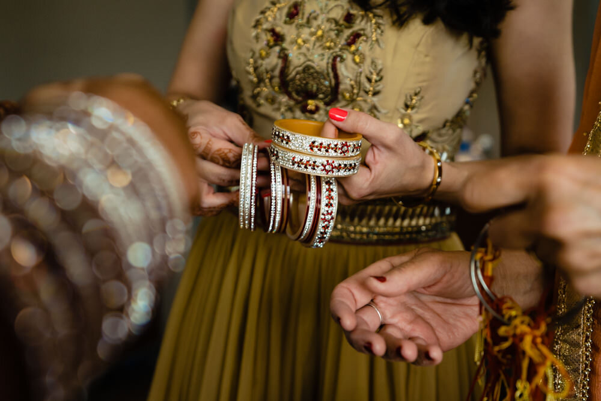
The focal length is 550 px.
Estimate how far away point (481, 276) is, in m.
0.35
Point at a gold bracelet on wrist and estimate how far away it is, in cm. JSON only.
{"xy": [432, 186], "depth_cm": 45.6}
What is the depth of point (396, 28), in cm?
50.5
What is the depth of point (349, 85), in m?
0.51
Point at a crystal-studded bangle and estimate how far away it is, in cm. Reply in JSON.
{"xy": [315, 162], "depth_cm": 39.8}
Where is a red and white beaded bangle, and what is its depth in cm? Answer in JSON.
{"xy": [313, 140], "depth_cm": 39.2}
